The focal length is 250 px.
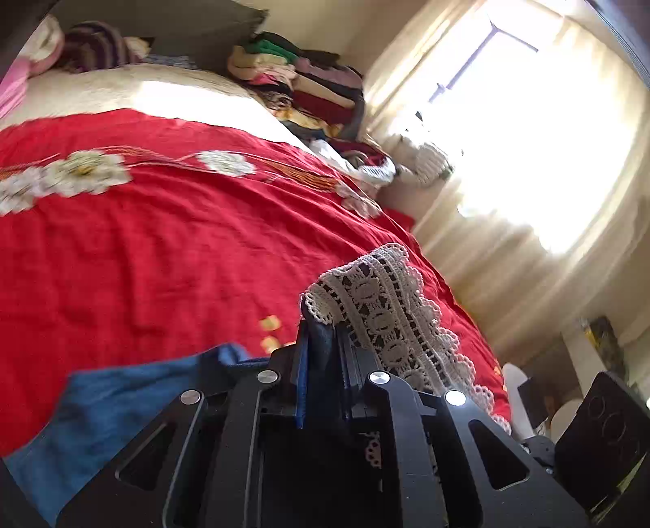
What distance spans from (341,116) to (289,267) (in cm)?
168.5

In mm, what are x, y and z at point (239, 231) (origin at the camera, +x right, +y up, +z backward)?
(-89, 38, -256)

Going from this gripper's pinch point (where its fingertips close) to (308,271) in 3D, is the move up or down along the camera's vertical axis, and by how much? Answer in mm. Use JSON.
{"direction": "up", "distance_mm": 30}

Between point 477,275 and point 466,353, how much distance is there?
123.4 centimetres

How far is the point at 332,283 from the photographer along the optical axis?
4.61 inches

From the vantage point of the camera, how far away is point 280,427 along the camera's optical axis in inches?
2.45

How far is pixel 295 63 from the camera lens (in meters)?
1.214

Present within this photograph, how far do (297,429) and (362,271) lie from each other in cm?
7.6

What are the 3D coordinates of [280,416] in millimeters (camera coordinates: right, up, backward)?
(-12, -43, -62)

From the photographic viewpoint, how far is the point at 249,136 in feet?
1.542

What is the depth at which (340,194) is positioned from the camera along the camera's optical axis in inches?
18.27

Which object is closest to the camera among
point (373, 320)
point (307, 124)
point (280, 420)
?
point (280, 420)

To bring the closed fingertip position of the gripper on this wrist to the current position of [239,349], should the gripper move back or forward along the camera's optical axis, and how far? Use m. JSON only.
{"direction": "forward", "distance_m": 0.029}

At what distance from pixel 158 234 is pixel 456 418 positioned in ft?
0.780

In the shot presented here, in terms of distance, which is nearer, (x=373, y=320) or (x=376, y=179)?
(x=373, y=320)

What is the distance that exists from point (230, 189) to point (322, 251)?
14.2 cm

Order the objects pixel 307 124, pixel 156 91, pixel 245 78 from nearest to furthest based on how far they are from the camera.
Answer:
pixel 156 91 < pixel 245 78 < pixel 307 124

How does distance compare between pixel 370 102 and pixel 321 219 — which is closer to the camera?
pixel 321 219

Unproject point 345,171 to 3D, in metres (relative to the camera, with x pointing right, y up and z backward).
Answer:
(0.131, 0.545, -1.337)

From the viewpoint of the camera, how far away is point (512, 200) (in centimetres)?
111.1

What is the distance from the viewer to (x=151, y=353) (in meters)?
0.125

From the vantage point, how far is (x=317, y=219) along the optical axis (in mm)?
347

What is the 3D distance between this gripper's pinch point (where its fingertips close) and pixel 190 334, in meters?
0.094

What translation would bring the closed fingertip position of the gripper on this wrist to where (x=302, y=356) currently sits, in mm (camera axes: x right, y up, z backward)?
(-7, 2, 42)

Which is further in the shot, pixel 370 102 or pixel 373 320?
pixel 370 102

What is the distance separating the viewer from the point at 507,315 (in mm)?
1223

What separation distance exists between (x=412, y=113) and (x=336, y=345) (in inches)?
78.09
